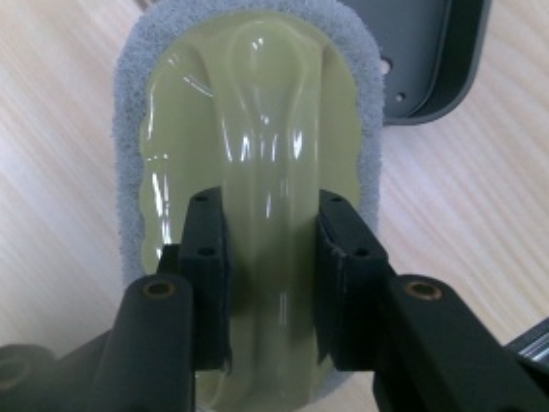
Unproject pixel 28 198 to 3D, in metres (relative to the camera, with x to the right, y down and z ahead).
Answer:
(-0.136, -0.004, 0.217)

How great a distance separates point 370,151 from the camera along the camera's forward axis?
13.1 centimetres

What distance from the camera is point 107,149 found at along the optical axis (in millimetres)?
216

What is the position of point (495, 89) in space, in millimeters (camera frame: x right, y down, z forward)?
(112, -60, 227)

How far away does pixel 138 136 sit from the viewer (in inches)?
4.68

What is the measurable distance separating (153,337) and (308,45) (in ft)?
0.231

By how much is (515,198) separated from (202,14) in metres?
0.202

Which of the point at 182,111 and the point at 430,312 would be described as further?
the point at 182,111

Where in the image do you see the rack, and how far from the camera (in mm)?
[437,53], 218 mm

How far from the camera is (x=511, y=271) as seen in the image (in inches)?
9.68

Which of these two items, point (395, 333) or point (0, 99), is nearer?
point (395, 333)

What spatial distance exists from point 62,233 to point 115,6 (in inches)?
4.89

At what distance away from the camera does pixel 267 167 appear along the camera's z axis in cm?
9.0

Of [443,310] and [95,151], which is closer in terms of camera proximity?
[443,310]

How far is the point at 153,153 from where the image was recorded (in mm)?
115

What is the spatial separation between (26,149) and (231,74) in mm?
175

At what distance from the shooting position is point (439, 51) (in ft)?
0.713

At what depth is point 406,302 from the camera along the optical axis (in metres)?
0.072
